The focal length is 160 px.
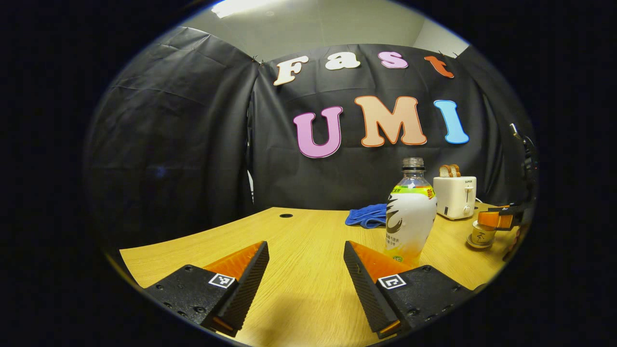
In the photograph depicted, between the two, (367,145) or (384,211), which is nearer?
(384,211)

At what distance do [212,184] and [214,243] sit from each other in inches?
16.88

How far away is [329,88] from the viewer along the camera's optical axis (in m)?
0.815

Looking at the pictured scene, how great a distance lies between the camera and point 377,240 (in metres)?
0.345

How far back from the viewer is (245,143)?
849 mm

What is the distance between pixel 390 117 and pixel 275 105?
732 mm

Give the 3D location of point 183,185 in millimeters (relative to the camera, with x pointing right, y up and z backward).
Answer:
(-566, -43, -522)

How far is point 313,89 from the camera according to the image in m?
0.862

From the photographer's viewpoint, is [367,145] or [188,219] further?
[367,145]

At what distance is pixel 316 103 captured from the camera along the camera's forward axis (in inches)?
33.63

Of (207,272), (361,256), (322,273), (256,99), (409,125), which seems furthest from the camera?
(256,99)

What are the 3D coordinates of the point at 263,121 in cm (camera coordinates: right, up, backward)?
(-29.7, 40.5, -89.9)

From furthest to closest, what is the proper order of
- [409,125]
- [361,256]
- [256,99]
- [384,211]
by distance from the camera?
[256,99] > [409,125] > [384,211] > [361,256]

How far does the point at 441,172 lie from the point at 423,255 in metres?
0.500

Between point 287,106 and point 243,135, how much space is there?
0.362m

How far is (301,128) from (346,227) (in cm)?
69.1

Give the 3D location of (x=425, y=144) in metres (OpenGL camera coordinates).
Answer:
(0.628, 0.201, -0.650)

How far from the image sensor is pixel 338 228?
47.3 cm

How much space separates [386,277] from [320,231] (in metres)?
0.401

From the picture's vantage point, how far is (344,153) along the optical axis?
806 millimetres

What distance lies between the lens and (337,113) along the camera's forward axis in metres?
0.803

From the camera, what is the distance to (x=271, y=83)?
0.961 m

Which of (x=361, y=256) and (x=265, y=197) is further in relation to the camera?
(x=265, y=197)
